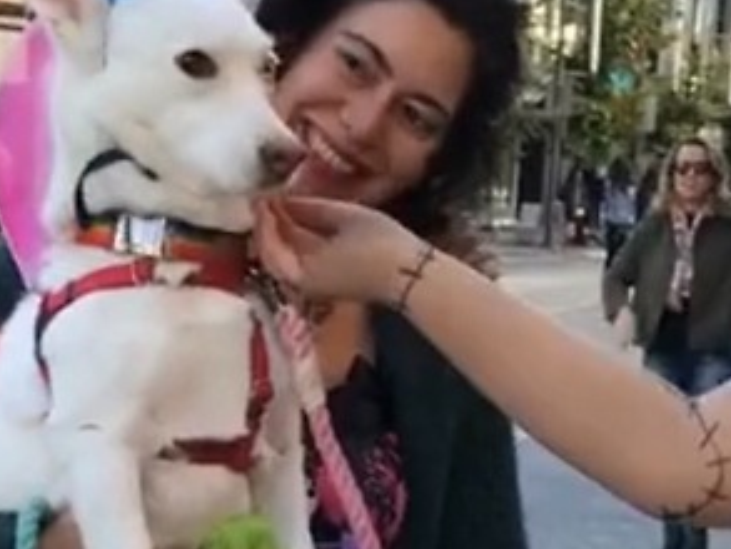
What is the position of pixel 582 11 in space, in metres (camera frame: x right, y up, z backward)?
(4.39, 5.32, -47.34)

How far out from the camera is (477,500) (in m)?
2.65

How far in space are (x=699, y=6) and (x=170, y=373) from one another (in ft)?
252

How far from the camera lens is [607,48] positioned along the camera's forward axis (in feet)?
154

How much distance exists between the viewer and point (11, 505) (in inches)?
92.6

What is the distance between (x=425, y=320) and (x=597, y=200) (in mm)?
45602

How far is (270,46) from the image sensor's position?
8.28ft

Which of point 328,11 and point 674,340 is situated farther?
point 674,340

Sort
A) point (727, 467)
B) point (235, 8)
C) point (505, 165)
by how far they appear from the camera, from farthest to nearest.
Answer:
point (505, 165), point (235, 8), point (727, 467)

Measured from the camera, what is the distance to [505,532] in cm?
268

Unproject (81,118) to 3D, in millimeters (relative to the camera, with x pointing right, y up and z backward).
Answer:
(-288, 158, -2393)

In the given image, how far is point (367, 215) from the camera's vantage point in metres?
2.37

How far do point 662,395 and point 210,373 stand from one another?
461 millimetres

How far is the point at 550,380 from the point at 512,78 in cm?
79

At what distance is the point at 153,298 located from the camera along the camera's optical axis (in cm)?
231

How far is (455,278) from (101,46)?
0.46 meters

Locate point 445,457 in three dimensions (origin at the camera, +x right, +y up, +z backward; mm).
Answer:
(88, -203, -2592)

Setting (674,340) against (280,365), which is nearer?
(280,365)

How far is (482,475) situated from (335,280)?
427mm

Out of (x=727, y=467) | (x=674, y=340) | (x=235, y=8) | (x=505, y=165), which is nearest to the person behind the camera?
(x=727, y=467)

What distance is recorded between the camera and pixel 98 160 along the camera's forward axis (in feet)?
7.82

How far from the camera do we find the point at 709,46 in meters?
73.1

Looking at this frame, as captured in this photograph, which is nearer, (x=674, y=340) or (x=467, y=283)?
(x=467, y=283)
